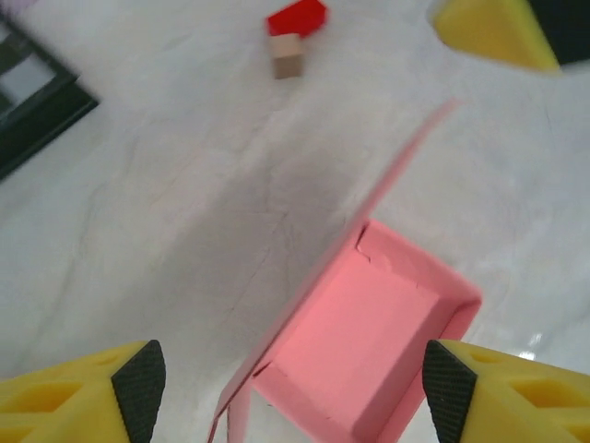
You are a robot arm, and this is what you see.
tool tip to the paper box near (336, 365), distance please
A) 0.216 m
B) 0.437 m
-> A
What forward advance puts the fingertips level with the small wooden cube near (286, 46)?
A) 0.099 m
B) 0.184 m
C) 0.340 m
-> C
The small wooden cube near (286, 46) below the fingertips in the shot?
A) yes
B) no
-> B
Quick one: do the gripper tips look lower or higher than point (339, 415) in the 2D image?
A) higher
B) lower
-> A
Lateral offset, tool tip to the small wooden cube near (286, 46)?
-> Left: 0.004 m.
